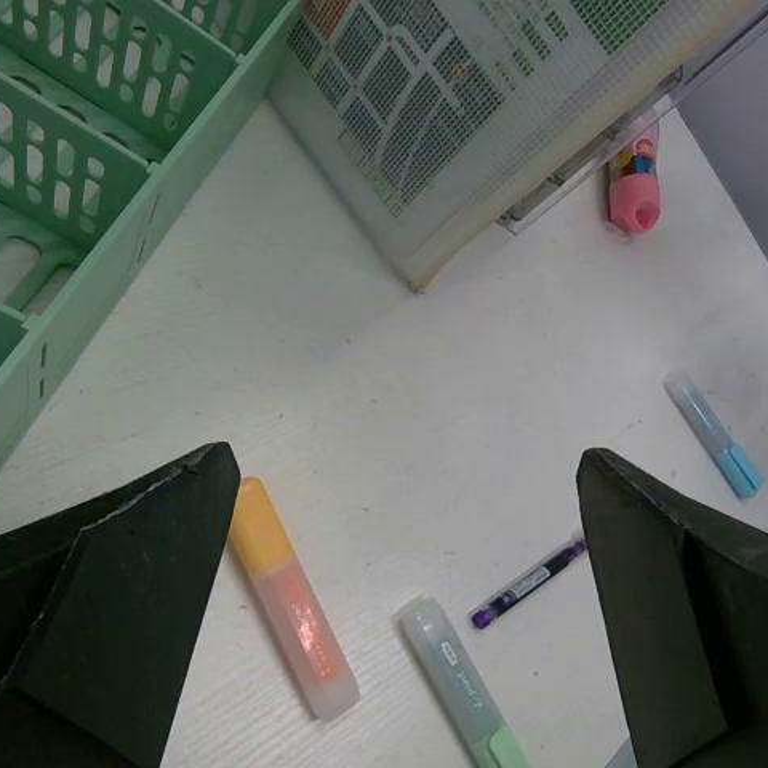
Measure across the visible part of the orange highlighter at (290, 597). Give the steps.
True size ≈ 2.4 cm
Endpoints: (261, 611), (310, 588)
Size in pixels = sqrt((310 - 261)^2 + (611 - 588)^2) = 54 px
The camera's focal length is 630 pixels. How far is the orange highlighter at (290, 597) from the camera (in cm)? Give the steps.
Distance = focal length * true size / size in pixels = 630 * 2.4 / 54 = 28.0 cm
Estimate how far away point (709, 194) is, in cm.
67.9
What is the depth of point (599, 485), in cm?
13.2
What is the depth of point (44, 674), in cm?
7.8
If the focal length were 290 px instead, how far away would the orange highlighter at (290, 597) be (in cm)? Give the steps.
Distance = focal length * true size / size in pixels = 290 * 2.4 / 54 = 12.9 cm
